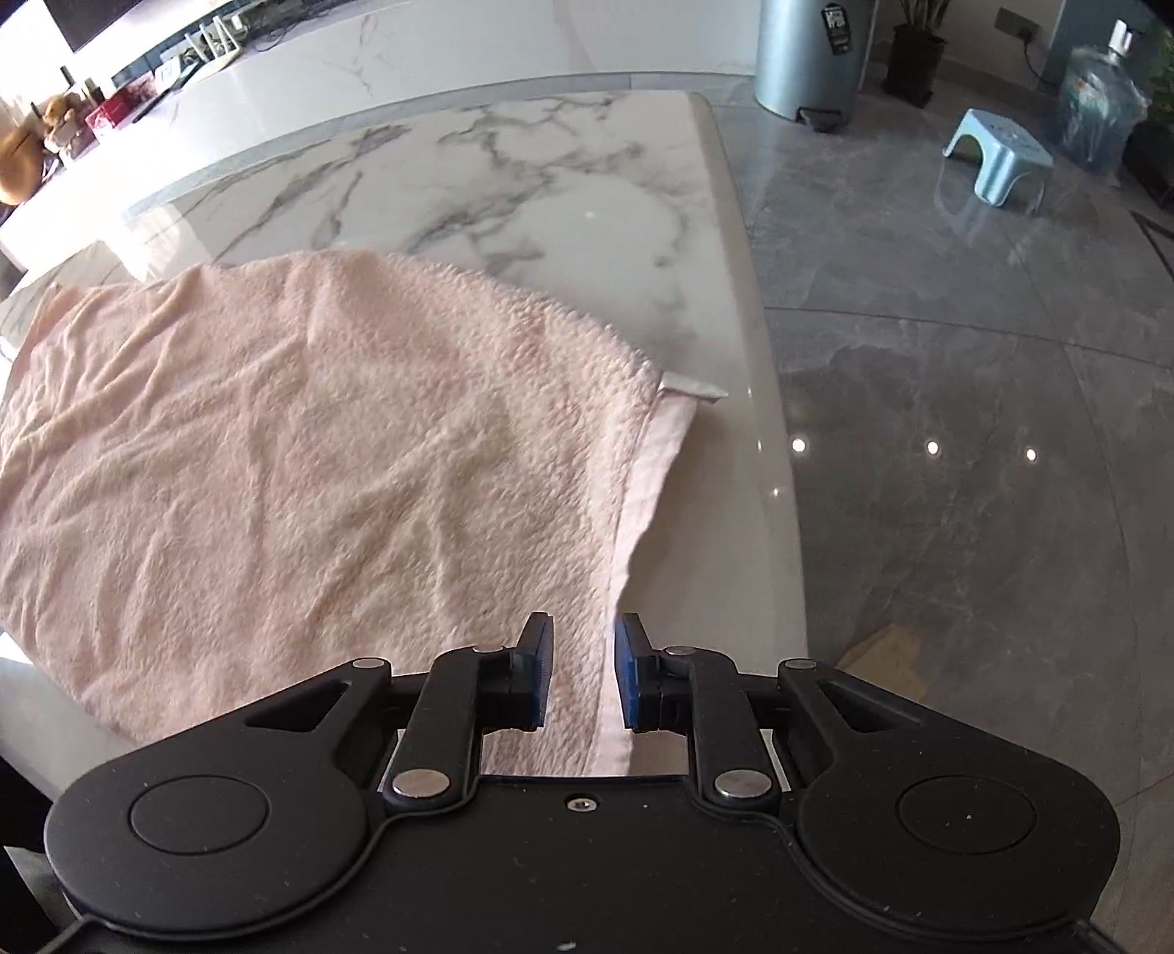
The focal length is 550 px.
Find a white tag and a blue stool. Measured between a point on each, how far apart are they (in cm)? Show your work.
White tag: pixel (690, 386), depth ≈ 23.8 cm
Blue stool: pixel (998, 153), depth ≈ 73.0 cm
Difference in the image plane ≈ 105.6 cm
Depth difference = 73.0 − 23.8 = 49.2 cm
Straight-line distance = √(difference in the image plane² + depth difference²) = √(105.6² + 49.2²) = 116.5 cm
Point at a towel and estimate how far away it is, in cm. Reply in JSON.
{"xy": [293, 439], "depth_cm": 25.7}
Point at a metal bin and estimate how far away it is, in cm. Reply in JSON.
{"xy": [807, 52], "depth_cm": 78.1}
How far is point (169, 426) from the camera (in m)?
0.270
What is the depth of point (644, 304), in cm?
26.6
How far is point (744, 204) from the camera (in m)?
0.841
